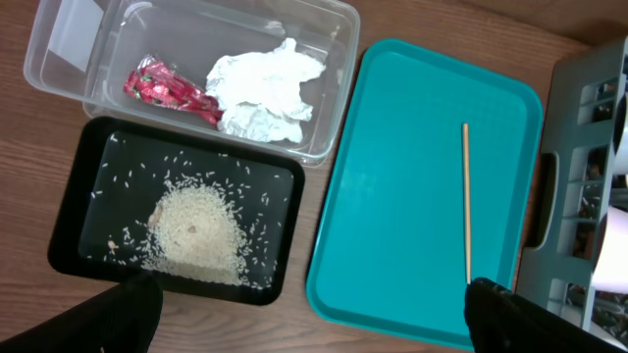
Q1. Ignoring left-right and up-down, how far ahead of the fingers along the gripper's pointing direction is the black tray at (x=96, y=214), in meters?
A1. 0.267 meters.

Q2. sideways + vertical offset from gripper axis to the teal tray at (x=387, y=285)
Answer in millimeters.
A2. Right by 104 millimeters, down by 269 millimeters.

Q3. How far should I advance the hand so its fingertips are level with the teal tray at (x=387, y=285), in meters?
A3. 0.272 meters.

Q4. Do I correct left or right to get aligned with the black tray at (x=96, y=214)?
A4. Left.

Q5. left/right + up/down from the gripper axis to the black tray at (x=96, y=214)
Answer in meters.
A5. Left by 0.276 meters, down by 0.146 meters.

